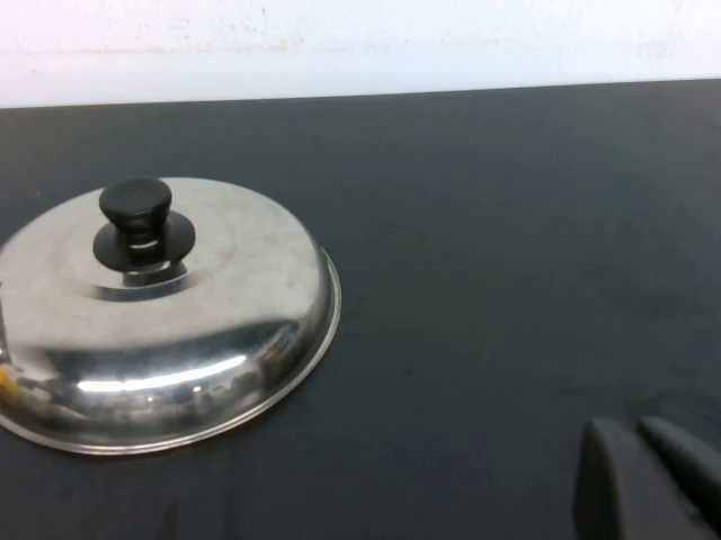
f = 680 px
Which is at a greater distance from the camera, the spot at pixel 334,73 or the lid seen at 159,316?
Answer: the spot at pixel 334,73
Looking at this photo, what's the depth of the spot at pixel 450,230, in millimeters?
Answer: approx. 486 mm
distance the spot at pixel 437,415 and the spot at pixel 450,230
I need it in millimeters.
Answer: approx. 169 mm
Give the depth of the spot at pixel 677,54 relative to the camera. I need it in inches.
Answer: approx. 26.5 in
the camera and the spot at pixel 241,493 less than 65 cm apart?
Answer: yep
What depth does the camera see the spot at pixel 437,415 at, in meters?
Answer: approx. 0.358 m
